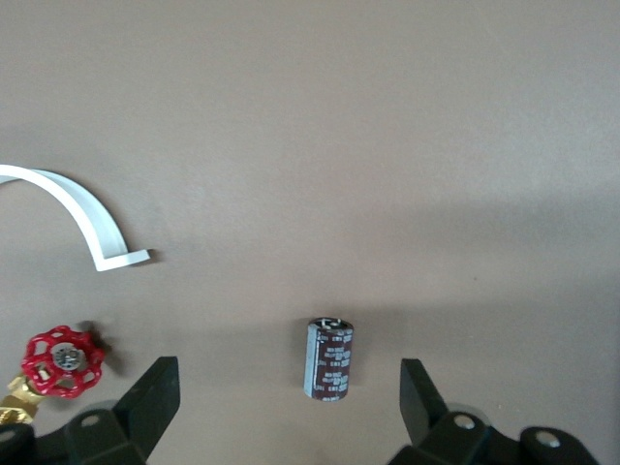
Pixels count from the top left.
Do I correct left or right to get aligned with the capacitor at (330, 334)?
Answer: Right, that's it.
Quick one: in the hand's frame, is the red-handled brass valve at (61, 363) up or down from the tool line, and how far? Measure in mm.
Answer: You'd move 30 mm down.
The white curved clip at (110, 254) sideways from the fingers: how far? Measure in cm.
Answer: Maybe 13.0 cm left.
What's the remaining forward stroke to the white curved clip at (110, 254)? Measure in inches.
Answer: 3.9 in more.
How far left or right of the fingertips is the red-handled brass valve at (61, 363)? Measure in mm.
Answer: Probably 157 mm left.
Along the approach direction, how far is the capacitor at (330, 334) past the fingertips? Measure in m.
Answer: About 0.069 m along the axis.
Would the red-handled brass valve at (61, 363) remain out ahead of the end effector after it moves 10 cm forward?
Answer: no
